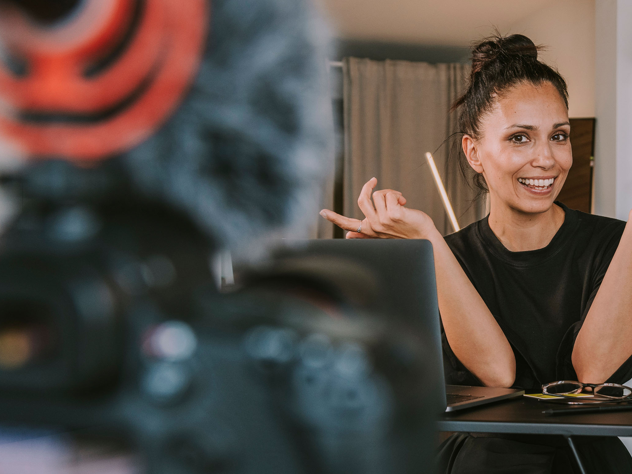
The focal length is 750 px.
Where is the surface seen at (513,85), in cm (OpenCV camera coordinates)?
(42, -32, 158)

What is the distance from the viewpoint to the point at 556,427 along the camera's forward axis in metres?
1.04

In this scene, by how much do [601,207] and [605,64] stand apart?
59 cm

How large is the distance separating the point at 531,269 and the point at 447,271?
33 centimetres

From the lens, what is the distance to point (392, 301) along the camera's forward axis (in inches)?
31.9

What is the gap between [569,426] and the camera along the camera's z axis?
104cm

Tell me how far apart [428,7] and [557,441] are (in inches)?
130

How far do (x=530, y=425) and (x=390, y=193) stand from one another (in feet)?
1.23

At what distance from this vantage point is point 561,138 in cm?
160

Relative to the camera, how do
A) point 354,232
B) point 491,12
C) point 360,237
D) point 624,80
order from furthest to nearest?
1. point 491,12
2. point 624,80
3. point 354,232
4. point 360,237

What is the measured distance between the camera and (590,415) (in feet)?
3.61

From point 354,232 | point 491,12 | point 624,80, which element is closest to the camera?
point 354,232

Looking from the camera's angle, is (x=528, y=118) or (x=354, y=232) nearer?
(x=354, y=232)

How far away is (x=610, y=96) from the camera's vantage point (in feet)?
9.94

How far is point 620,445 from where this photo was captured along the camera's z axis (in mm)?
1374

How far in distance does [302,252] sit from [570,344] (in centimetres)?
145

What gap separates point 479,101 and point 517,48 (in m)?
0.14

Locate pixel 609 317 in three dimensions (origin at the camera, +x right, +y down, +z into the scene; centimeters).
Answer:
(55, 15, 141)

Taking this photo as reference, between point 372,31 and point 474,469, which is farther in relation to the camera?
point 372,31

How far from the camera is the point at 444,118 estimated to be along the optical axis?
16.6 ft

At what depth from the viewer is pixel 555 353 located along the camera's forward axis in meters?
1.56

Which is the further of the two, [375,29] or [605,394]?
[375,29]

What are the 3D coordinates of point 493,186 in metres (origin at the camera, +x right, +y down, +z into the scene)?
(0.40, -0.11, 1.66)
